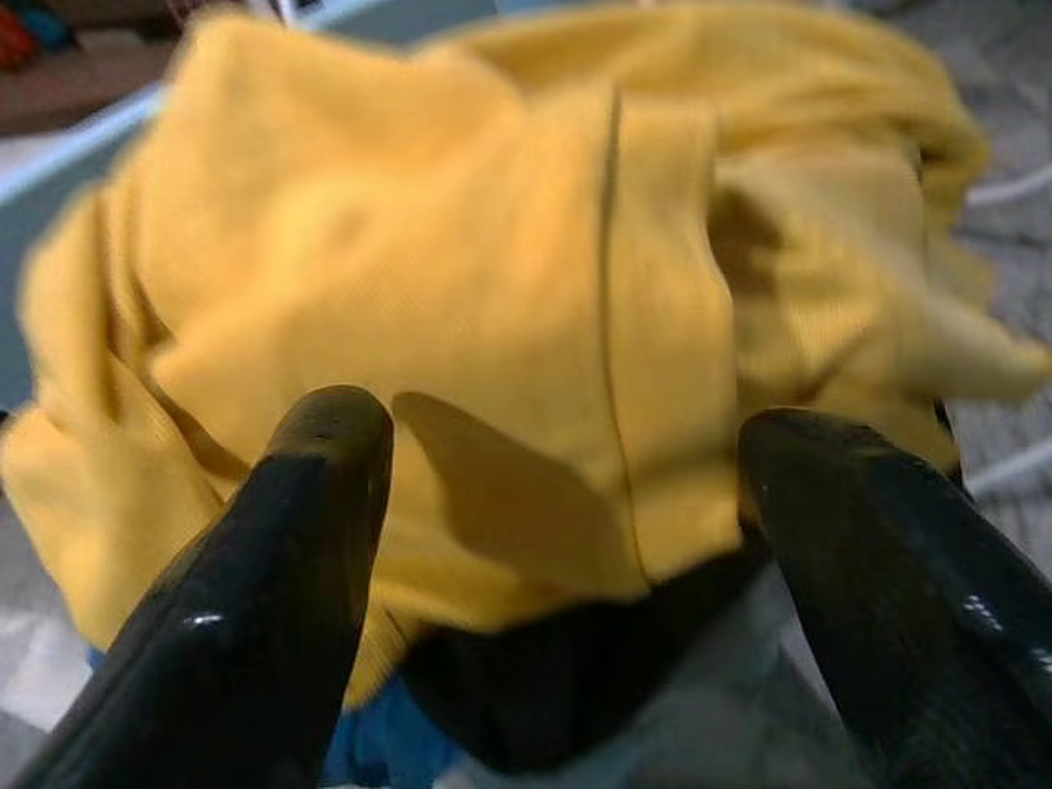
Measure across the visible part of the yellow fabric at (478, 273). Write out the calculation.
True size ≈ 12.8 cm
Edges: (394, 53), (602, 597)
Size in pixels = √((602 - 394)² + (597 - 53)²) = 582 px
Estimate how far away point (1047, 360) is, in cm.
20.3
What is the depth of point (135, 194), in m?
0.15
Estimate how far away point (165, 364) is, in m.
0.13
